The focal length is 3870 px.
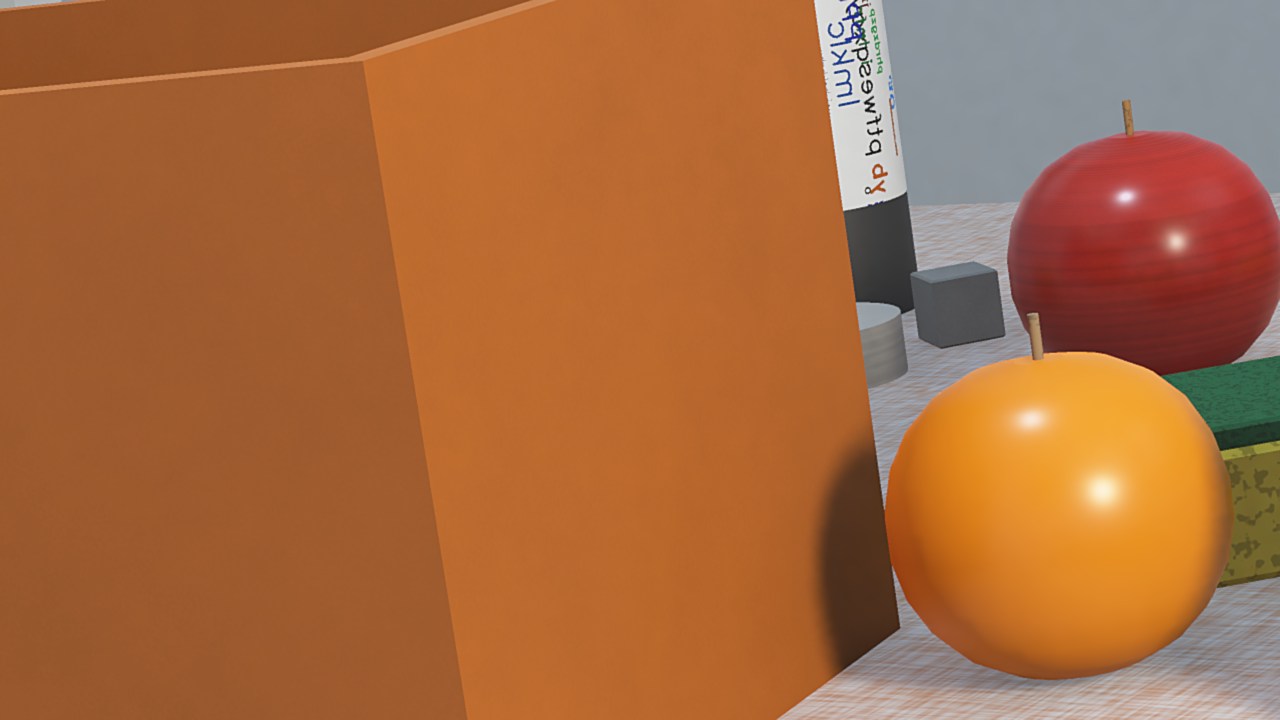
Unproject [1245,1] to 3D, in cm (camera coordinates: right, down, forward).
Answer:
(64.7, -38.3, 413.5)

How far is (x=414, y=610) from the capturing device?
74.4cm

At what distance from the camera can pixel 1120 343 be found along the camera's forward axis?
3.678 feet

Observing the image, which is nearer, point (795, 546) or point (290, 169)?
point (290, 169)

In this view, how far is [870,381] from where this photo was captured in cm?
121.4

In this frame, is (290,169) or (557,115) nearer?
(290,169)

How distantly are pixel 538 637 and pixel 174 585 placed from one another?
7.3 centimetres

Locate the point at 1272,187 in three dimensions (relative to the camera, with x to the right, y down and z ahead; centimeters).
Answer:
(68.2, -18.6, 417.0)

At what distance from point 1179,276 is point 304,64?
17.30 inches

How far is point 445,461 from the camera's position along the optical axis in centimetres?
74.2

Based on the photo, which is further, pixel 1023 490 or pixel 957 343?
pixel 957 343

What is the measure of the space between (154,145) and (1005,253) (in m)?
0.715

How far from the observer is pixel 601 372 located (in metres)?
0.798

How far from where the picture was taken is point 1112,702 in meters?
0.839

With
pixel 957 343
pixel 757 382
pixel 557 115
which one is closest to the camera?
pixel 557 115

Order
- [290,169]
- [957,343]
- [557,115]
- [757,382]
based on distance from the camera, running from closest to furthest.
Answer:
[290,169], [557,115], [757,382], [957,343]

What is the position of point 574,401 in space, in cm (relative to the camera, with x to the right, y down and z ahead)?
(-1.3, 0.8, 78.8)

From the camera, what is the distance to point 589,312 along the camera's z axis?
31.30 inches

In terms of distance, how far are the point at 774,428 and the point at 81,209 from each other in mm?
184

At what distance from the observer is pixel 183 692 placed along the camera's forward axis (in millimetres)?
774

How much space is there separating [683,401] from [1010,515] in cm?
7.4

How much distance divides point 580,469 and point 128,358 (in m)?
0.095

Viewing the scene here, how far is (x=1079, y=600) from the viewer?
32.62 inches
